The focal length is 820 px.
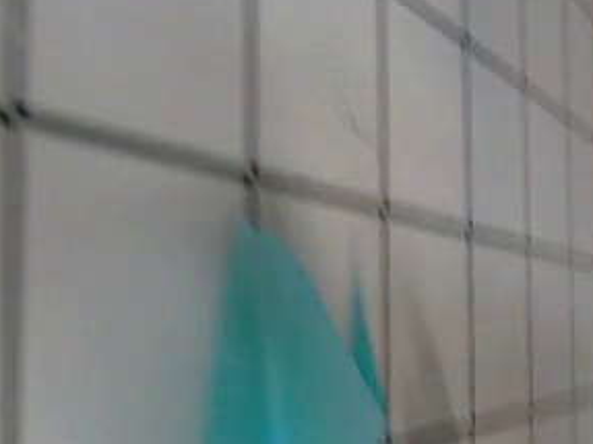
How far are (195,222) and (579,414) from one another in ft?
1.511

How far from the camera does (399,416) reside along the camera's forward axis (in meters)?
0.359

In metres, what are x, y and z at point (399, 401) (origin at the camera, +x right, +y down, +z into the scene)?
(0.044, 0.078, 0.360)

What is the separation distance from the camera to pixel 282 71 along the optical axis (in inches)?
11.56

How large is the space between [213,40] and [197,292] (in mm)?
80

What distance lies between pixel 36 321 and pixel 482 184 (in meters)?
0.322

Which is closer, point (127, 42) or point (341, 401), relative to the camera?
point (127, 42)

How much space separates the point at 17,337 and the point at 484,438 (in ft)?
1.054

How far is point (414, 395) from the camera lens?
14.68 inches

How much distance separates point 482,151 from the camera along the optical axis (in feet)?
1.543

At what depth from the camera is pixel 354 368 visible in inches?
12.78

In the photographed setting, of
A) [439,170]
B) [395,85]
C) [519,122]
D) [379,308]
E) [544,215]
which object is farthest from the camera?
[544,215]

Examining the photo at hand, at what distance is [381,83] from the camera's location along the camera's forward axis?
1.193ft

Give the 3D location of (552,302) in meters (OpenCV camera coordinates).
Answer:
(0.166, 0.055, 0.570)

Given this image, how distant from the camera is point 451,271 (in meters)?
0.419

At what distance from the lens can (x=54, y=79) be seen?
20.0 cm

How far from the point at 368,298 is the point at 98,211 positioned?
157 mm

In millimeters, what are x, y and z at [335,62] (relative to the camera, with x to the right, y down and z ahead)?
(14, -61, 329)

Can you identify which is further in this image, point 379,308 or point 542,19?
point 542,19

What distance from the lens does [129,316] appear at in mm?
216

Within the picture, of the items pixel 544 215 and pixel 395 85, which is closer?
pixel 395 85

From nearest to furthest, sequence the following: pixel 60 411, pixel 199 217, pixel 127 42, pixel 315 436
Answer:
pixel 60 411 → pixel 127 42 → pixel 199 217 → pixel 315 436

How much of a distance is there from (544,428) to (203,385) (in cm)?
36.0
